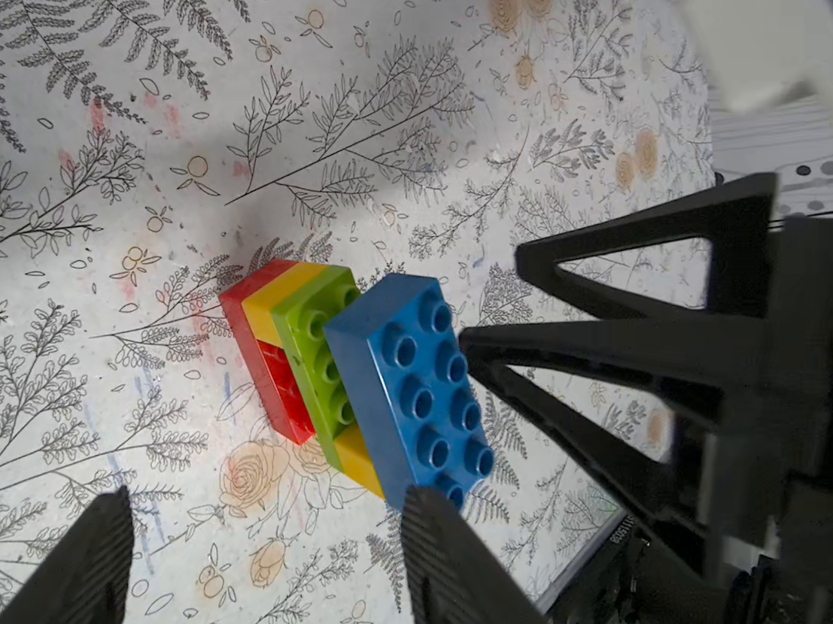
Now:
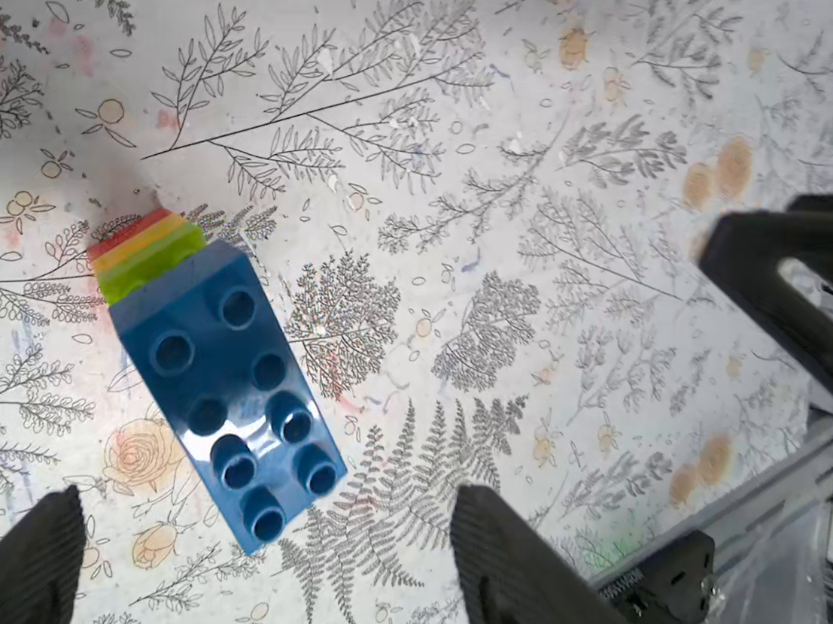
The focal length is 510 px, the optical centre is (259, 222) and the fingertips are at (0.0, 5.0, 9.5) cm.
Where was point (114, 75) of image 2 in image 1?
[197, 135]
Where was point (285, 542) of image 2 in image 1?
[371, 537]
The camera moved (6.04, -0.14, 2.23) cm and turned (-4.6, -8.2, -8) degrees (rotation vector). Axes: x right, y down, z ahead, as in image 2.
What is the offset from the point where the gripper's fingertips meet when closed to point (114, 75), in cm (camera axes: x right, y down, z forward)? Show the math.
In image 1: (197, 135)
Lens distortion: small
Without the rotation = (197, 135) rotated by (4.6, 8.2, 8) degrees = (285, 90)
Disparity in x = 285 - 114 = 171 px
Pixels from centre = 285 - 259 = 26 px
Depth = (focal length × move right - pixels from centre × move ahead) / disparity = (510 × 6.04 - 26 × 2.23) / 171 = (3080.4 - 57.98) / 171 = 3022.42 / 171 = 17.7 cm
Right of the camera ≈ -5.1 cm
Down from the camera ≈ -4.8 cm
Offset = (right, down, depth) - fingertips = (-5.1, -4.8, 17.7) - (0.0, 5.0, 9.5) = (-5.1, -9.8, 8.2) cm
Between the fingers? no
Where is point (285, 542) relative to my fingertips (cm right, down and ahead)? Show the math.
In image 1: (371, 537)
Lens distortion: small
Without the rotation = (371, 537) rotated by (4.6, 8.2, 8) degrees = (401, 510)
Disparity in x = 401 - 285 = 116 px
Pixels from centre = 401 - 259 = 142 px
Depth = (focal length × move right - pixels from centre × move ahead) / disparity = (510 × 6.04 - 142 × 2.23) / 116 = (3080.4 - 316.66) / 116 = 2763.74 / 116 = 23.8 cm
Right of the camera ≈ 1.2 cm
Down from the camera ≈ 14.0 cm
Offset = (right, down, depth) - fingertips = (1.2, 14.0, 23.8) - (0.0, 5.0, 9.5) = (1.2, 9.0, 14.3) cm
Between the fingers? no
